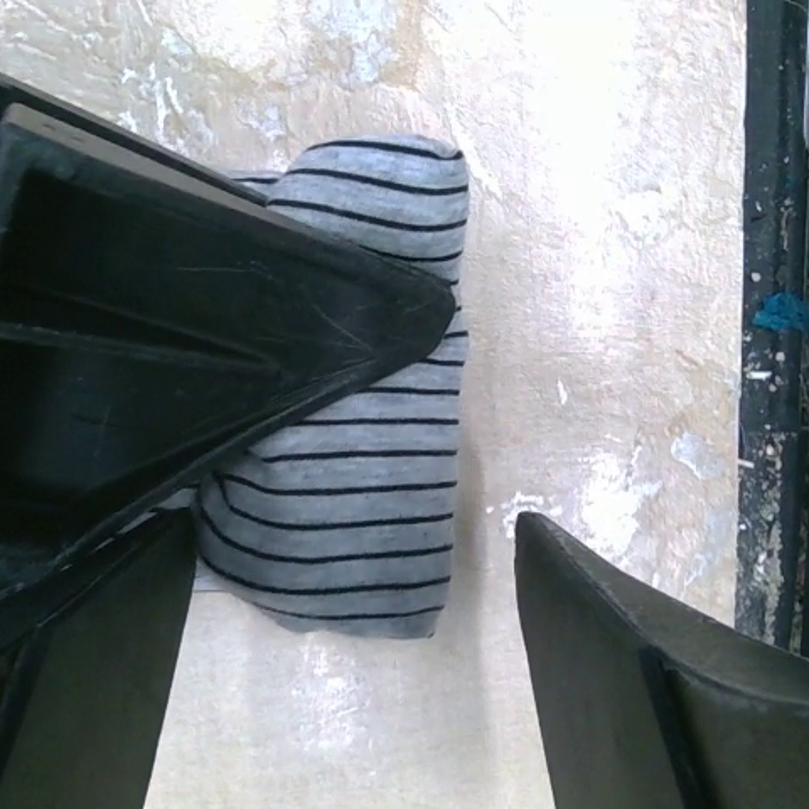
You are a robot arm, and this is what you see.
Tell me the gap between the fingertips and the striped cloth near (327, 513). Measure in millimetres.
13
